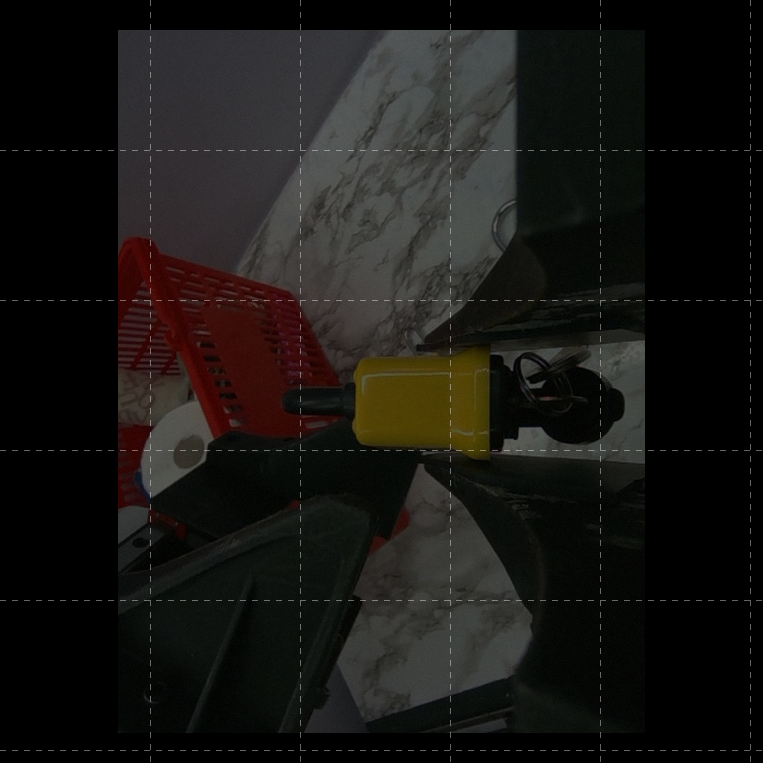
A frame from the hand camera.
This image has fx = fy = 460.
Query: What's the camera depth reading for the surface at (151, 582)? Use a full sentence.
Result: The estimated depth of the surface at (151, 582) from the camera is 11.5cm.
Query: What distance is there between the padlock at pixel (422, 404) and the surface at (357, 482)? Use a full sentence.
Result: The segment joining the padlock at pixel (422, 404) and the surface at (357, 482) has a length of 10.3cm.
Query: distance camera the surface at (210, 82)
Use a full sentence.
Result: The surface at (210, 82) has a depth from the camera of 52.1cm.
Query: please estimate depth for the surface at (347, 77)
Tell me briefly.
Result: The surface at (347, 77) appears at a camera distance of 60.1cm.
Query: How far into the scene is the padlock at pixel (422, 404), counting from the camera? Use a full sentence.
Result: In camera coordinates, the padlock at pixel (422, 404) has a depth of 11.1cm.
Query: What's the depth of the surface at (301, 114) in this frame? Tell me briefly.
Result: From the lens, the surface at (301, 114) is about 61.5cm away.
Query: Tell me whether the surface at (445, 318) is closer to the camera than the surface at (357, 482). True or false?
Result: false
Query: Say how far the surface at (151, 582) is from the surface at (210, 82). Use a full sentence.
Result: The surface at (151, 582) and the surface at (210, 82) sit about 58.3cm from each other.
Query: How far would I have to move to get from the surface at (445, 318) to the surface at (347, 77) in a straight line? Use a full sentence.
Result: The segment joining the surface at (445, 318) and the surface at (347, 77) has a length of 35.7cm.
